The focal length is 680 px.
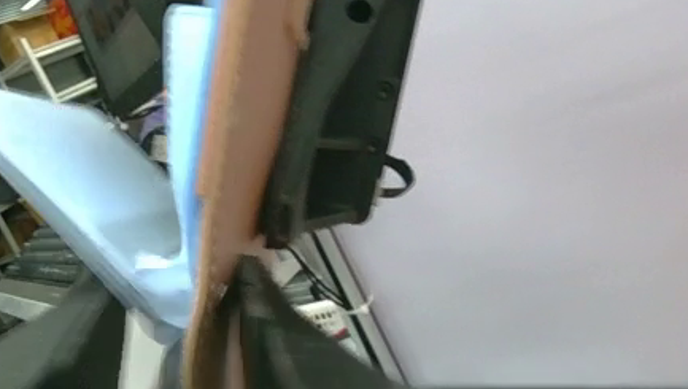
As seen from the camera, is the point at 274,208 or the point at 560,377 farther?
the point at 560,377

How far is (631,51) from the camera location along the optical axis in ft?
1.858

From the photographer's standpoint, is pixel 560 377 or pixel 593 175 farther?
pixel 560 377

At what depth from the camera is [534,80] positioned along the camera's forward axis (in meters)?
0.604

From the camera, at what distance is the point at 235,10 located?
10.4cm

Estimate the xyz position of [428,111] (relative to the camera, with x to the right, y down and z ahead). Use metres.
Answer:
(0.074, -0.076, 0.652)

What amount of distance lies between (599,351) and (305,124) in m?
0.593

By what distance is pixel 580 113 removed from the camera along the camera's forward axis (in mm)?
601

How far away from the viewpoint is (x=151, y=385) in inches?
16.60

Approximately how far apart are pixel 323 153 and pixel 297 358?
13.1cm

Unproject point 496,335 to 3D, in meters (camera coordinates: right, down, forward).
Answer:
(0.147, 0.140, 0.723)

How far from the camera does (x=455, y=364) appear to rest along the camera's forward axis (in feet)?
2.486

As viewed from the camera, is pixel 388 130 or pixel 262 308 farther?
pixel 388 130

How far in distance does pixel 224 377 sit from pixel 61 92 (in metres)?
4.353

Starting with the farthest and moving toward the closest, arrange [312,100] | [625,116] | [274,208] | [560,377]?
1. [560,377]
2. [625,116]
3. [312,100]
4. [274,208]

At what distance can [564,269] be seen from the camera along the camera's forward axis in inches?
26.14

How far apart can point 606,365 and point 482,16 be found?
0.343 m

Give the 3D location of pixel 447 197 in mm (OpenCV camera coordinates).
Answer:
(94, 3, 681)

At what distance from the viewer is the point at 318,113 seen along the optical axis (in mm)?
173

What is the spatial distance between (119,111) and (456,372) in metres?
0.474

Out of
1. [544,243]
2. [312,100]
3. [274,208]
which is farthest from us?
[544,243]

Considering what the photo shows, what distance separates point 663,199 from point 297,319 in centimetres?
56.3

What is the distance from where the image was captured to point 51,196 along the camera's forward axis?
0.115 meters
